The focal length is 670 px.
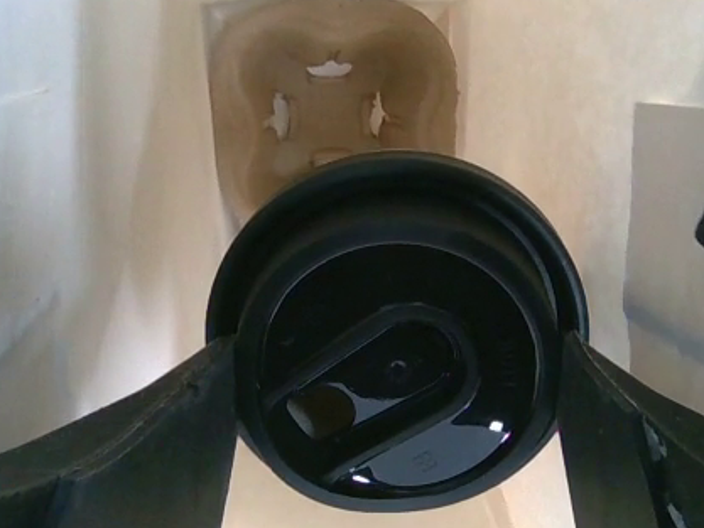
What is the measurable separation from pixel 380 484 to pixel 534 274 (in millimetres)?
59

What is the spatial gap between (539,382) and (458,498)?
3.5 cm

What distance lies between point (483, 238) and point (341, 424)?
0.170ft

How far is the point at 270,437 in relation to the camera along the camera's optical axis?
0.142 metres

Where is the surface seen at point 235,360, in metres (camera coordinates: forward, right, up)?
(0.141, -0.024, -0.020)

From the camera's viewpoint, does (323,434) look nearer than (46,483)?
No

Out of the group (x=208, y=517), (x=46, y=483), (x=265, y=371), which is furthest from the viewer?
(x=265, y=371)

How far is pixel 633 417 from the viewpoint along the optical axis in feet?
0.312

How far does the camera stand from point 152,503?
3.80 inches

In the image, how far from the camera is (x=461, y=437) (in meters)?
0.145

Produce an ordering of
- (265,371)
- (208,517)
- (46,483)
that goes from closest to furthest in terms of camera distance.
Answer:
(46,483)
(208,517)
(265,371)

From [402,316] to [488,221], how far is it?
2.7 cm

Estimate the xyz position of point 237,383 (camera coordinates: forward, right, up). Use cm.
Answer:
(14.3, -2.4, -2.5)

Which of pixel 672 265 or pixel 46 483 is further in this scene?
pixel 672 265

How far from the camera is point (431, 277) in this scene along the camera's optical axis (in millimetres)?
136

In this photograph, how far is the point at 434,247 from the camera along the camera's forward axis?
0.132 metres

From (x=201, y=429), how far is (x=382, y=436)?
1.69 inches

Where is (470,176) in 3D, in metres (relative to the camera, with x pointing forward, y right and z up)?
(0.137, 0.025, 0.018)

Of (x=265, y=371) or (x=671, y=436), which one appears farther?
(x=265, y=371)

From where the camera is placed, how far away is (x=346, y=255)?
0.136m

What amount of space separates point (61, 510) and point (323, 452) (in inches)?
3.13

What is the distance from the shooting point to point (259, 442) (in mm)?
143

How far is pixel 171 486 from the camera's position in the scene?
0.340ft
